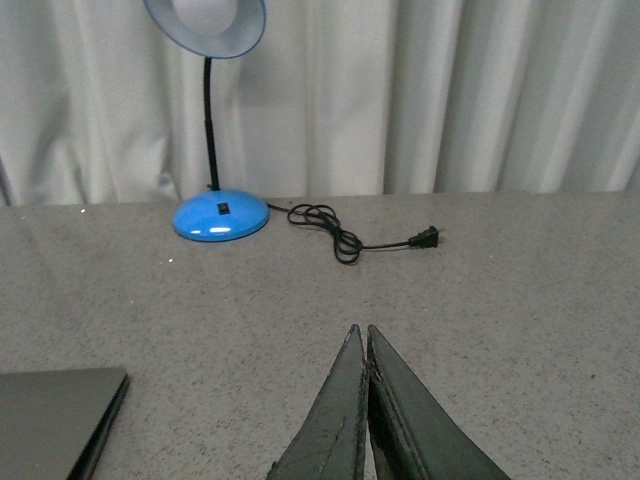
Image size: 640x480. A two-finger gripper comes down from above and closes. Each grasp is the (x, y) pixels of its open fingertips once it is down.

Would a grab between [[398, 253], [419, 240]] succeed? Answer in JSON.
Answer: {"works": false, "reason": "finger_hits_object"}

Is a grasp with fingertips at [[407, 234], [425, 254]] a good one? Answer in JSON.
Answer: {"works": true}

